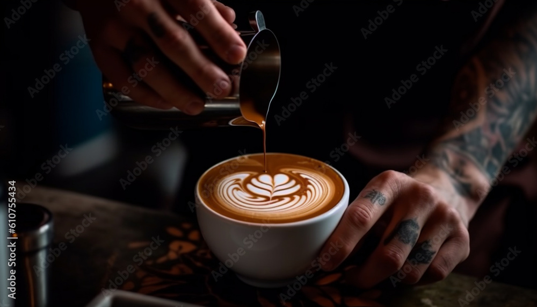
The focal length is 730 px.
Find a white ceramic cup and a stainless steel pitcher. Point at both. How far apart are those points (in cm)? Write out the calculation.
White ceramic cup: at (267, 243), depth ≈ 50.9 cm
Stainless steel pitcher: at (225, 109), depth ≈ 51.5 cm
Offset across the image ≈ 9.8 cm
Depth offset = 51.5 - 50.9 = 0.6 cm
Distance = √(offset across the image² + depth offset²) = √(9.8² + 0.6²) = 9.8 cm
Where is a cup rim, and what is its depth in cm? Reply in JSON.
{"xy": [279, 224], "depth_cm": 50.6}
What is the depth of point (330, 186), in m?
0.56
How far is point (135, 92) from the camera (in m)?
0.52
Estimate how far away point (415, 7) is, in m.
0.76
